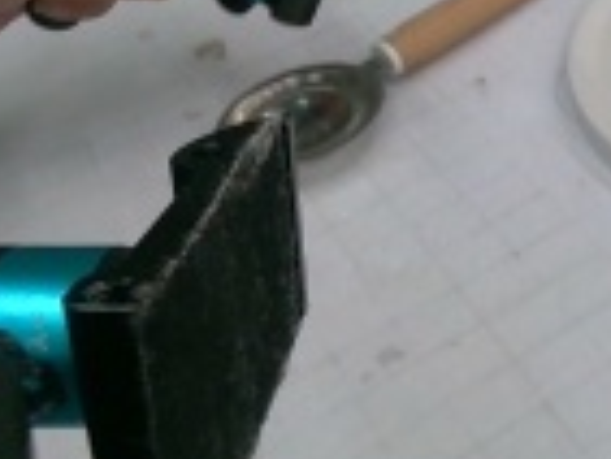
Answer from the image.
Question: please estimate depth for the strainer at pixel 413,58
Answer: around 409 millimetres

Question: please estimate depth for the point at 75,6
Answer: around 408 millimetres

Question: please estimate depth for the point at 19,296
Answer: around 86 millimetres

